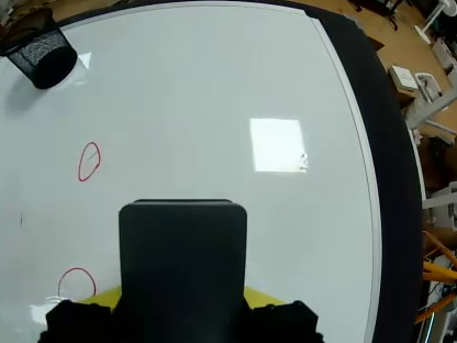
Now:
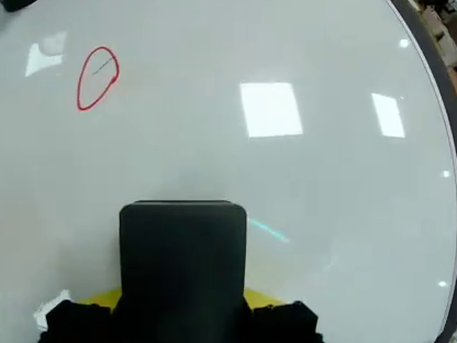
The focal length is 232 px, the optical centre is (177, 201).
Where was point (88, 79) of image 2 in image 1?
[85, 162]
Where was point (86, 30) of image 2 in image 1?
[85, 126]
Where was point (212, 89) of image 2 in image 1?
[145, 177]
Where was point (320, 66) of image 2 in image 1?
[220, 155]
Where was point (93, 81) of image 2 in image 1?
[88, 164]
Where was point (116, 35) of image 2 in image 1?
[101, 135]
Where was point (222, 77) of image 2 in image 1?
[151, 169]
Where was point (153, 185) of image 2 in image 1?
[110, 225]
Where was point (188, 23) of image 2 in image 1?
[140, 129]
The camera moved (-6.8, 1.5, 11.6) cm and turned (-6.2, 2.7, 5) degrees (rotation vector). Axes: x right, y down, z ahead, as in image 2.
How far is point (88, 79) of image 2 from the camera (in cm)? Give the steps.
Match in image 1: (85, 162)
Lens distortion: too large to triangulate
Estimated depth ≈ 12.1 cm
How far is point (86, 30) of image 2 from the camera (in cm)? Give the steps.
Match in image 1: (85, 126)
Lens distortion: too large to triangulate
Estimated depth ≈ 12.3 cm
